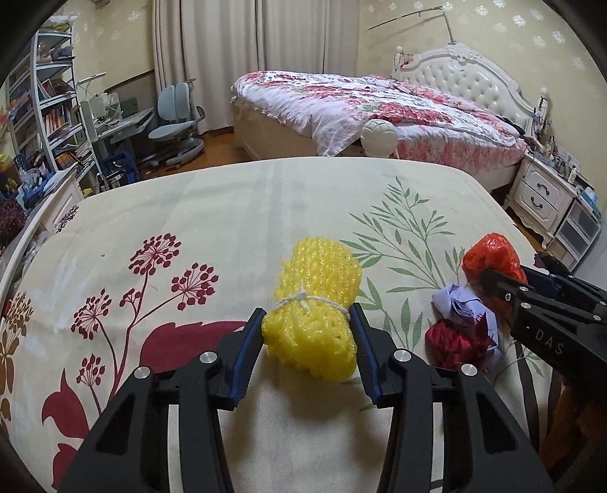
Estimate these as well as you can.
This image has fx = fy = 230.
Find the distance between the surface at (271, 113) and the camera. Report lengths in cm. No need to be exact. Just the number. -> 86
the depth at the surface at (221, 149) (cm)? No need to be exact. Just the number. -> 203
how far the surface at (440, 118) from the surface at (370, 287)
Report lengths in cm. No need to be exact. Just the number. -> 89
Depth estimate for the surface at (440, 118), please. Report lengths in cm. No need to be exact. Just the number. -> 68
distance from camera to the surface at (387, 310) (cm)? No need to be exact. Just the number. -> 15
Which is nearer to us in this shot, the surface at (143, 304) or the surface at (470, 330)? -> surface at (470, 330)
